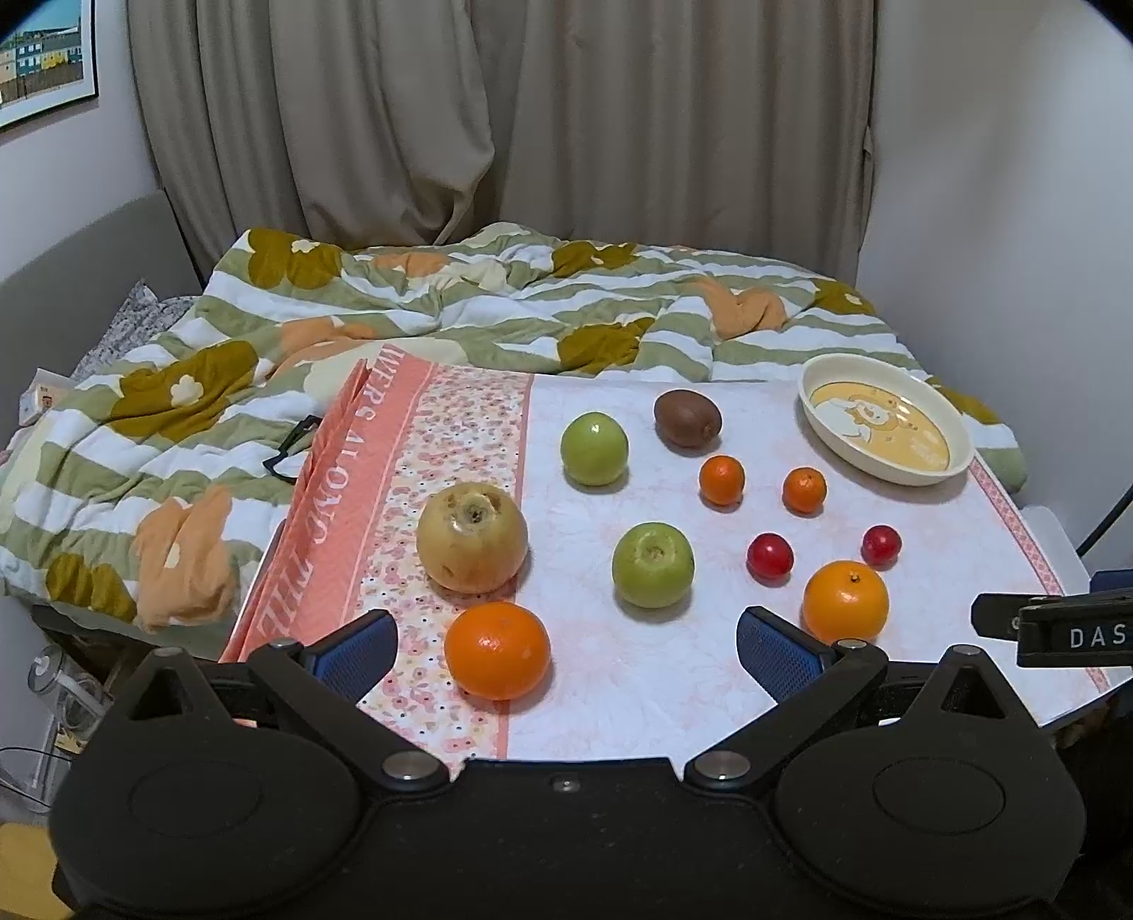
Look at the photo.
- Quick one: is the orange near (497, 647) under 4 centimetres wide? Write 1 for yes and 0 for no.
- 0
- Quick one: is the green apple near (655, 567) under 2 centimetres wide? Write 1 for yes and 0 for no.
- 0
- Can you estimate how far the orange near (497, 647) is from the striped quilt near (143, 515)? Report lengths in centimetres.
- around 73.7 centimetres
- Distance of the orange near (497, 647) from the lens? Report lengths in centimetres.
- around 26.9 centimetres
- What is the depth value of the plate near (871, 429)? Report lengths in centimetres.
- around 46.5 centimetres
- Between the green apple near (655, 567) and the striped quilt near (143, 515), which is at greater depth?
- the striped quilt
